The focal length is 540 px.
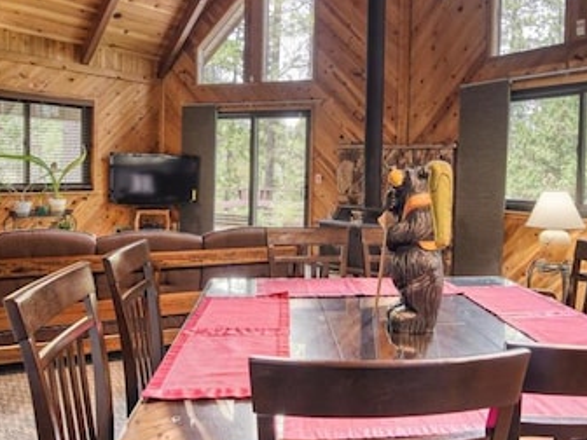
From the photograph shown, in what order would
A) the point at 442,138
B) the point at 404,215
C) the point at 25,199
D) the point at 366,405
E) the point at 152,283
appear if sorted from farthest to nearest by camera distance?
the point at 25,199 → the point at 442,138 → the point at 152,283 → the point at 404,215 → the point at 366,405

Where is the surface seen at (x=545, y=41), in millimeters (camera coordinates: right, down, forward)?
(2389, -1693, 4862)

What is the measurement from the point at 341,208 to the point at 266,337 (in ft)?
14.2

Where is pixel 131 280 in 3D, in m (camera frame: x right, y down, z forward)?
(-0.89, 0.33, 3.16)

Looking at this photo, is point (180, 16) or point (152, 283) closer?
point (152, 283)

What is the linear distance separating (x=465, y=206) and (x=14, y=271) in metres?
4.08

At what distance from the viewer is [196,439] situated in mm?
1073

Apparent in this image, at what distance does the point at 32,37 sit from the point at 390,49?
4.33 meters

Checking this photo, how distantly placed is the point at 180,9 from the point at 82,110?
1.85 metres

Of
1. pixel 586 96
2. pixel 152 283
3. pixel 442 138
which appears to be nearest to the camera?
pixel 152 283

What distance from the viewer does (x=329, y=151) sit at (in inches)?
260

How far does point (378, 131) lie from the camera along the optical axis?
530cm

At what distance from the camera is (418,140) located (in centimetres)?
599

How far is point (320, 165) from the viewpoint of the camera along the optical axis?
6.70 metres

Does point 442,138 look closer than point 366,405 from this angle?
No

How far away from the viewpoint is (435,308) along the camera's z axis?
5.28 feet

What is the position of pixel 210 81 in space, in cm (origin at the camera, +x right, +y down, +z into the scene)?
(-113, -194, 757)

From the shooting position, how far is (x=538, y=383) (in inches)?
34.7

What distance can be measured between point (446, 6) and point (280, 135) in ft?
8.51

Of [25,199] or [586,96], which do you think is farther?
[25,199]

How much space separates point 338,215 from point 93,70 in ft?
12.7

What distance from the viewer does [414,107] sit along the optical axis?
599 centimetres

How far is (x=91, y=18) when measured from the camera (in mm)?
6794
